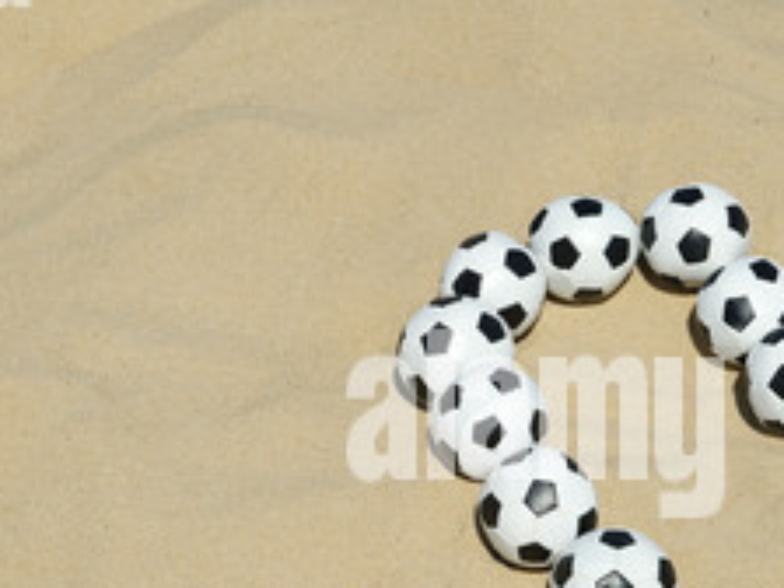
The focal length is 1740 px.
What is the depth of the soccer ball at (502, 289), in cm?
475.8
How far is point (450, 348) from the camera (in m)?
4.641
